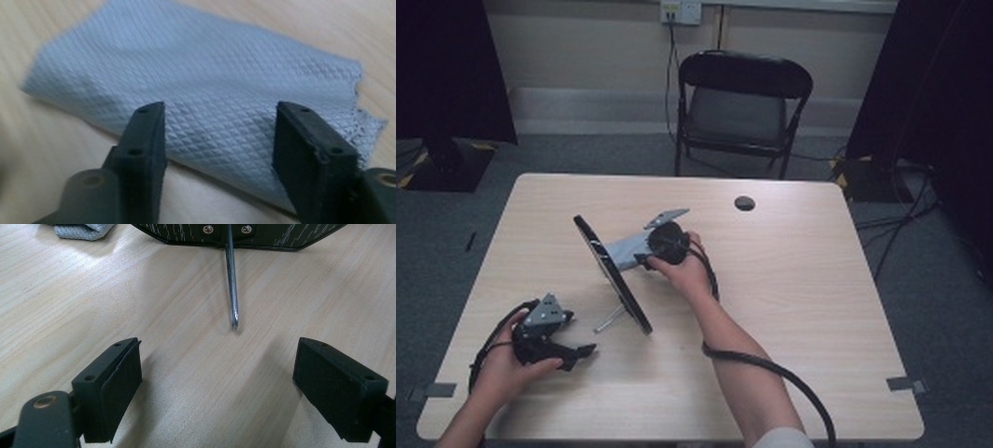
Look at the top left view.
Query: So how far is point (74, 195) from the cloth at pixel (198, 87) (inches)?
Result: 2.6
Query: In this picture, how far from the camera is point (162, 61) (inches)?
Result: 5.3
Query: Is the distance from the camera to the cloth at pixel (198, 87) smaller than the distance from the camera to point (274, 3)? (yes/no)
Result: Yes.
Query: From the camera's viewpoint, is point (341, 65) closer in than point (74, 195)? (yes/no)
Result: No.
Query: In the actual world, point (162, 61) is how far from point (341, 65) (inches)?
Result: 2.9
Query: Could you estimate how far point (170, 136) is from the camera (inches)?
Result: 4.1
